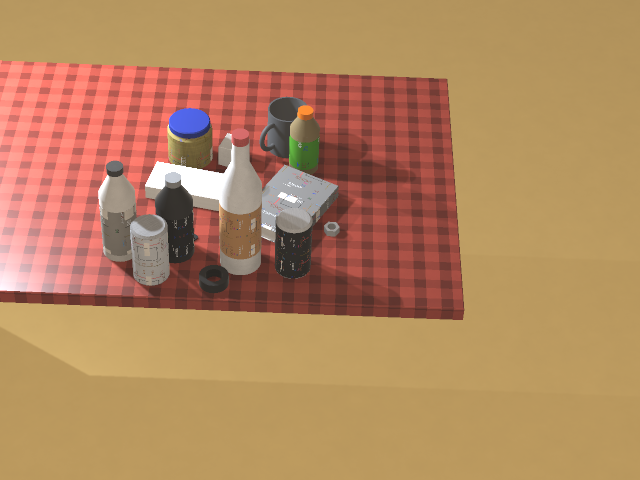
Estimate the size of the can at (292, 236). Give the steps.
True size ≈ 13.2 cm
Edge pixels: (291, 278), (294, 208)
Apparent size = √((294 - 291)² + (278 - 208)²) = 70 px
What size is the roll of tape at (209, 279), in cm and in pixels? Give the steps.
True size ≈ 5.2 cm
Edge pixels: (199, 279), (228, 279)
Apparent size = 228 - 199 = 29 px
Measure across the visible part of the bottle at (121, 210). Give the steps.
True size ≈ 6.2 cm
Edge pixels: (100, 212), (135, 209)
Apparent size = √((135 - 100)² + (212 - 209)²) = 35 px
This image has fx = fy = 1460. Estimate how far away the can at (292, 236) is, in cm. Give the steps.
Distance = focal length · true size / apparent size = 1460 · 13.2 / 70 = 275.3 cm
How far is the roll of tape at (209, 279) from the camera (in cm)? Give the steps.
Distance = focal length · true size / apparent size = 1460 · 5.2 / 29 = 261.8 cm
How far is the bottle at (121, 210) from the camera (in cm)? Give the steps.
Distance = focal length · true size / apparent size = 1460 · 6.2 / 35 = 258.6 cm
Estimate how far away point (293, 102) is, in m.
2.923
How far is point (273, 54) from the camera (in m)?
4.571
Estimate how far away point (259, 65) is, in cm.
452.6
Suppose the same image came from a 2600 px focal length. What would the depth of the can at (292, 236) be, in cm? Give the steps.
Distance = focal length · true size / apparent size = 2600 · 13.2 / 70 = 490.3 cm
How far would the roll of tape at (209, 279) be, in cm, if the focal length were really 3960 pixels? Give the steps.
Distance = focal length · true size / apparent size = 3960 · 5.2 / 29 = 710.1 cm
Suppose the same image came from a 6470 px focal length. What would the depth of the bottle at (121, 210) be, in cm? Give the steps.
Distance = focal length · true size / apparent size = 6470 · 6.2 / 35 = 1146.1 cm
